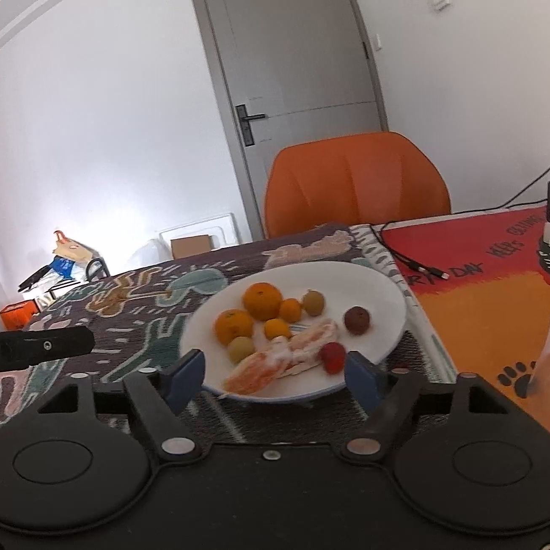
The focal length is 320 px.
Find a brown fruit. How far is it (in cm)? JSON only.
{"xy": [357, 320], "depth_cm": 27.7}
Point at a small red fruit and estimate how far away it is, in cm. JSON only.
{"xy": [333, 357], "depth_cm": 24.3}
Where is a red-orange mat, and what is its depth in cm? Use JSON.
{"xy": [491, 287], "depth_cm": 31.0}
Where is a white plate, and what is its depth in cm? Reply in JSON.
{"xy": [383, 287], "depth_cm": 29.3}
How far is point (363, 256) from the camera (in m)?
0.410
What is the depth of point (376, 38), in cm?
121.7
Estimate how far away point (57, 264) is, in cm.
171.2
